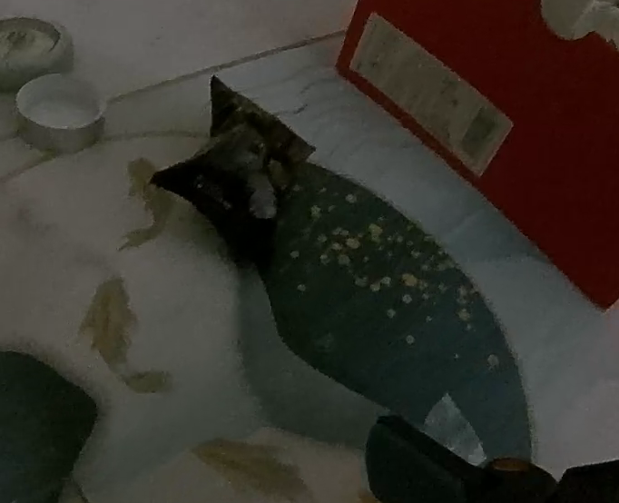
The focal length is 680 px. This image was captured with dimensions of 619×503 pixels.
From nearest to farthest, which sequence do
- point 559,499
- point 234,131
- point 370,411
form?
point 559,499, point 370,411, point 234,131

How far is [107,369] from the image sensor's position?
216mm

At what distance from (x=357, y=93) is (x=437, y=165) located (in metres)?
0.063

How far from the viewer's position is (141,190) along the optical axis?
27.5cm

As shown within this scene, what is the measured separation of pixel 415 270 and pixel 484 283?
0.120 ft

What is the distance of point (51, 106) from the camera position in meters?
0.277

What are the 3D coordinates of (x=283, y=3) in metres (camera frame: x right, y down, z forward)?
(-0.012, -0.163, 0.427)

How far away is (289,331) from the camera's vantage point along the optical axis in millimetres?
252

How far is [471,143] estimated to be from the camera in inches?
13.57

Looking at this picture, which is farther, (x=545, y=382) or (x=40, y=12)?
(x=40, y=12)

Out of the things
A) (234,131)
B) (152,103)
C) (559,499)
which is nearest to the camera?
(559,499)

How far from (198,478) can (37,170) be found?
145 millimetres

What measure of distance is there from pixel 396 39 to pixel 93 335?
0.739 ft

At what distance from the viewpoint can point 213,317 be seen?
0.805 ft

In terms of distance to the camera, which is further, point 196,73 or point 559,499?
point 196,73

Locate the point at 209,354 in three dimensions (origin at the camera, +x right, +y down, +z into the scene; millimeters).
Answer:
(-35, 36, 234)

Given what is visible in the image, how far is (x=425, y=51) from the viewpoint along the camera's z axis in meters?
0.340

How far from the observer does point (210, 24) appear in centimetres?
38.0

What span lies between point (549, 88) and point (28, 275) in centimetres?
24.4

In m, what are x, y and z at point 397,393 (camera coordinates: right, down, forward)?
(0.034, 0.052, 0.250)

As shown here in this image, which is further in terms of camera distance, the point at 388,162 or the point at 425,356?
the point at 388,162

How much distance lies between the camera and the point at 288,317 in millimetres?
256

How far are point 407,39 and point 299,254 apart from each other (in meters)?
0.142
